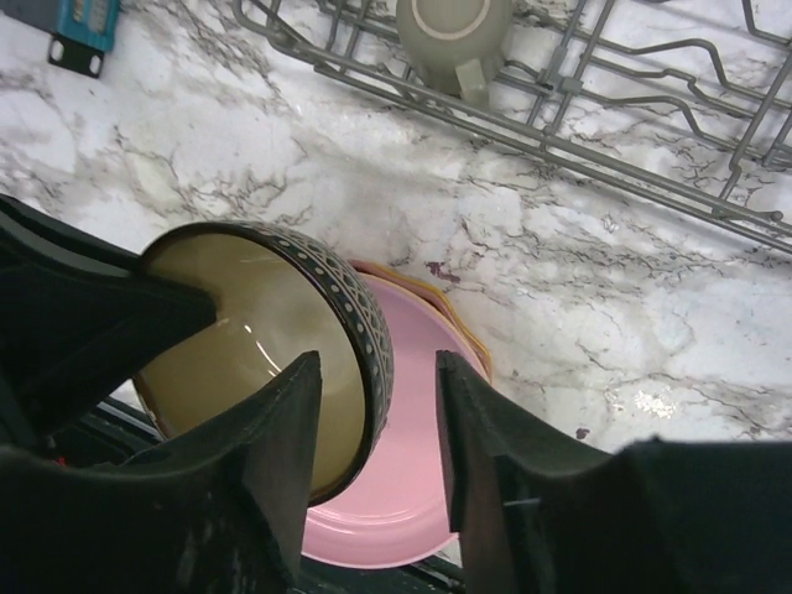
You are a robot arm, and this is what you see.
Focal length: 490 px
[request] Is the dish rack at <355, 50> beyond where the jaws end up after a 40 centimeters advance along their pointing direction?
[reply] nope
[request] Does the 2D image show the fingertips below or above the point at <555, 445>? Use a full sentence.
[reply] In the 2D image, the fingertips are above the point at <555, 445>.
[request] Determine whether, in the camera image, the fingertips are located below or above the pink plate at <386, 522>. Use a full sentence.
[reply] The fingertips appear above the pink plate at <386, 522> in the camera image.
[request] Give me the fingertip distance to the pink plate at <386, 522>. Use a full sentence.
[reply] Right now, the pink plate at <386, 522> is 21.5 centimeters from the gripper tips.
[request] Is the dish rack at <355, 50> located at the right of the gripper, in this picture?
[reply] nope
